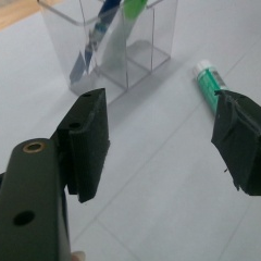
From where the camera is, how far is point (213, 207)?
7.56 inches

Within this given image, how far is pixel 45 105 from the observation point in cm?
26.7

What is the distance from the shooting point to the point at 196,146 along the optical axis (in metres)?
0.23

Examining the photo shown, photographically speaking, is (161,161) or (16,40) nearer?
(161,161)

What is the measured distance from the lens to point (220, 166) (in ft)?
0.70

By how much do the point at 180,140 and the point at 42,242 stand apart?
7.66 inches

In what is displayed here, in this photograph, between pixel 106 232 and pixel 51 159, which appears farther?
pixel 106 232

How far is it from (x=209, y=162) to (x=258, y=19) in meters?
0.28

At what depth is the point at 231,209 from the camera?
0.19 m

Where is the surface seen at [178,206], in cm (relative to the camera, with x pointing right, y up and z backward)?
(4.1, -6.3, -19.4)

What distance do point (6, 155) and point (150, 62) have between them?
18.1 cm

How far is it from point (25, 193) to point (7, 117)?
224 mm

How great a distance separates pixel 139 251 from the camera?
177 mm

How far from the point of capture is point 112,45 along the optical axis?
0.21 m

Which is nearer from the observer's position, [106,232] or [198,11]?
[106,232]

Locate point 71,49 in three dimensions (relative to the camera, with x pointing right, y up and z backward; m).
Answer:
(-0.052, 0.072, -0.213)

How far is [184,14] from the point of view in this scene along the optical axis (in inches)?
14.32
